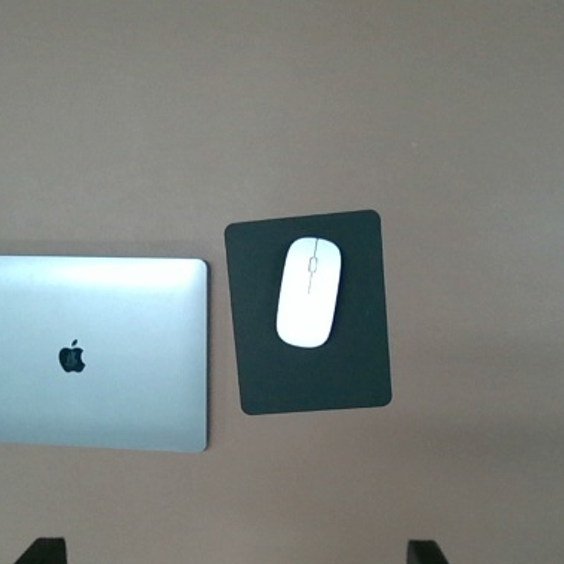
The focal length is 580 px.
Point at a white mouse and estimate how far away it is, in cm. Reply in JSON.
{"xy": [313, 264], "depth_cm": 58.8}
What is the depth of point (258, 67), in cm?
58.6
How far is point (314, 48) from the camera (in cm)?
57.9
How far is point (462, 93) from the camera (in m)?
0.574
